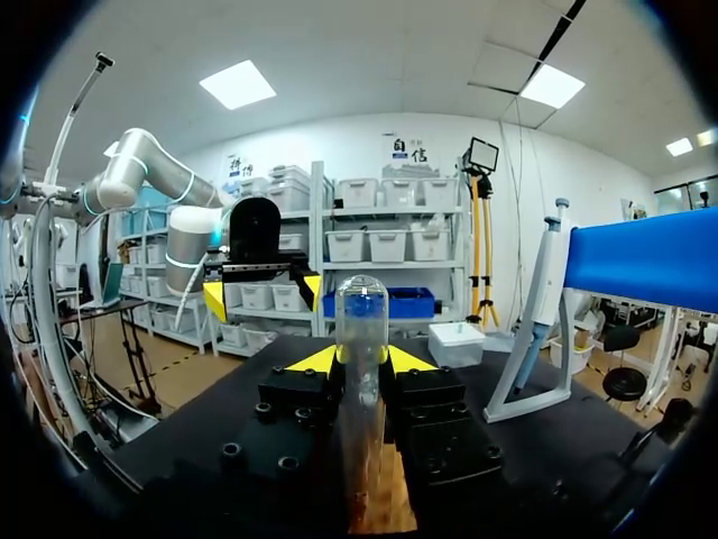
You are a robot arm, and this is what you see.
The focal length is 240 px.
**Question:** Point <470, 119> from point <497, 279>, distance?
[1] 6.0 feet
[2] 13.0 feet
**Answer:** 1

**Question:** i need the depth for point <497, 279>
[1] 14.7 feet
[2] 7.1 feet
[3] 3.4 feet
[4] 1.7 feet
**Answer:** 2

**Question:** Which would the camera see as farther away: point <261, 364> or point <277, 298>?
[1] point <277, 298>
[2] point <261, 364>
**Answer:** 1

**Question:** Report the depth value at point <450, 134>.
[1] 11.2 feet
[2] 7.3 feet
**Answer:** 2

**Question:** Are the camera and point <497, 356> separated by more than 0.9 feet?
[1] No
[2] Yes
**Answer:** 2

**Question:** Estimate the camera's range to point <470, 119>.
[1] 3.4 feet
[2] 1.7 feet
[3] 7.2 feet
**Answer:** 3

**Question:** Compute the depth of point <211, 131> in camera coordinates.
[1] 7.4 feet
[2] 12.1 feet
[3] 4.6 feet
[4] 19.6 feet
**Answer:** 1

